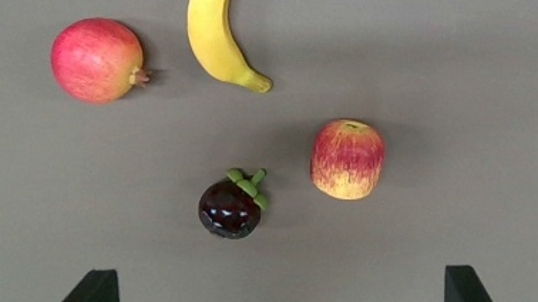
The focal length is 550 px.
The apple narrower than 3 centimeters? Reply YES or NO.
NO
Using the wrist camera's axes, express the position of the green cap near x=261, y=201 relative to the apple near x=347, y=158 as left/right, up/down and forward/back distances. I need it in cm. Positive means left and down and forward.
(8.4, 5.1, 5.2)
